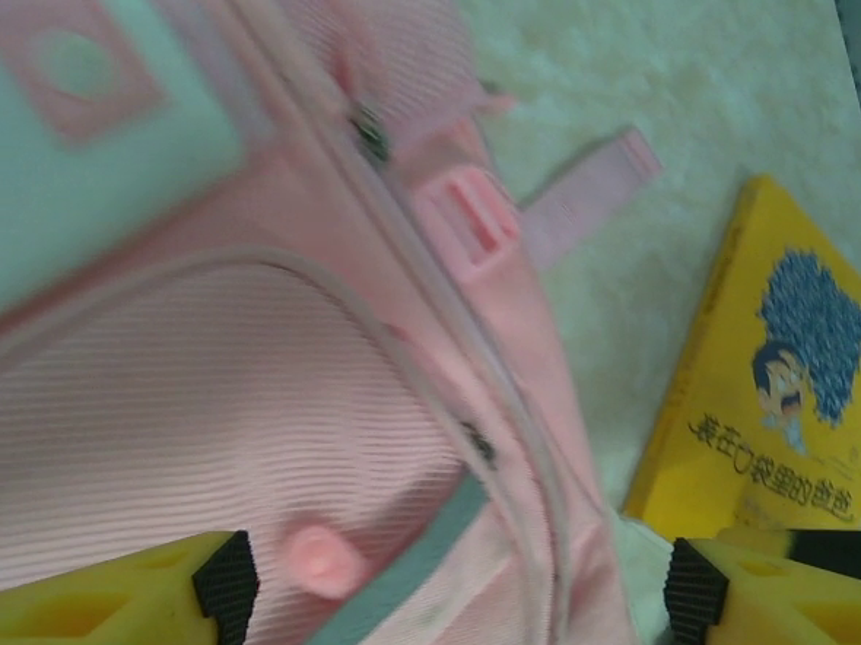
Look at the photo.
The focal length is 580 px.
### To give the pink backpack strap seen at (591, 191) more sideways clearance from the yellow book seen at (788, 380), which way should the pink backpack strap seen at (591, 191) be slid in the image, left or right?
left

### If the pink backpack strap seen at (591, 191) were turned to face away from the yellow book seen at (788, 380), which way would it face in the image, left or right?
left

